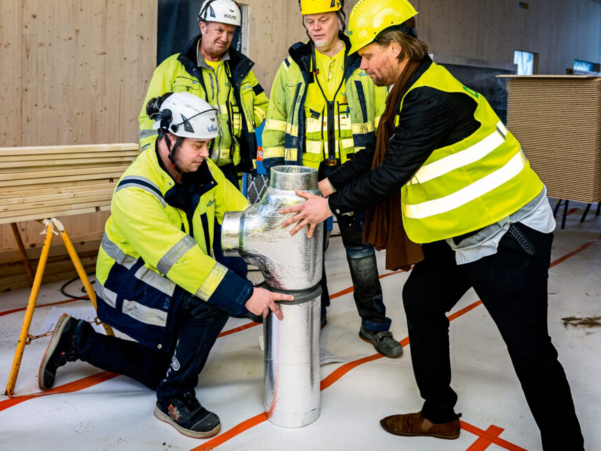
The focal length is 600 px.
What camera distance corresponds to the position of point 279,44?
6.35 meters

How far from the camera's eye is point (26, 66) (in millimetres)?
4383

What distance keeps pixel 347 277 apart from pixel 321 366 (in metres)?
1.62

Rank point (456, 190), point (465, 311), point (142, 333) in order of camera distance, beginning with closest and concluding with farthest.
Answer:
point (456, 190) < point (142, 333) < point (465, 311)

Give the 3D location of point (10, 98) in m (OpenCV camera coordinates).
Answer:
(-2.08, -0.91, 4.34)

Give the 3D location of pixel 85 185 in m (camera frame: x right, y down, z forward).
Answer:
(-1.15, -0.21, 3.22)

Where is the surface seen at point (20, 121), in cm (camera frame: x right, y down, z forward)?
(-205, -76, 441)

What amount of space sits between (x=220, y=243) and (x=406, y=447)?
1.16m

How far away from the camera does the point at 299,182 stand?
2.31 m

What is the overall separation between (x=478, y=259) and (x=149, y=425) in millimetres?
1510

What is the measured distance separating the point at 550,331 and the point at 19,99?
157 inches

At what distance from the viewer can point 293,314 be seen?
2392 mm

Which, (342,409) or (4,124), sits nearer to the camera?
(342,409)

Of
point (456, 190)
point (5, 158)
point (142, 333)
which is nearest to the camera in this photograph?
point (456, 190)

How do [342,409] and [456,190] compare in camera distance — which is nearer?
[456,190]

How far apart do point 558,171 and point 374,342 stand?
168cm

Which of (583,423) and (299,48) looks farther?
(299,48)

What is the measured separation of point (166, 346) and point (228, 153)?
1527 millimetres

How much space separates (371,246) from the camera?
335 cm

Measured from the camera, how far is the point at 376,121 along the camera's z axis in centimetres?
326

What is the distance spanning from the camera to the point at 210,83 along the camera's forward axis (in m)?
3.62

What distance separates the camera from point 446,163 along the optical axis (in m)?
2.10

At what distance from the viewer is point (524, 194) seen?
2093mm
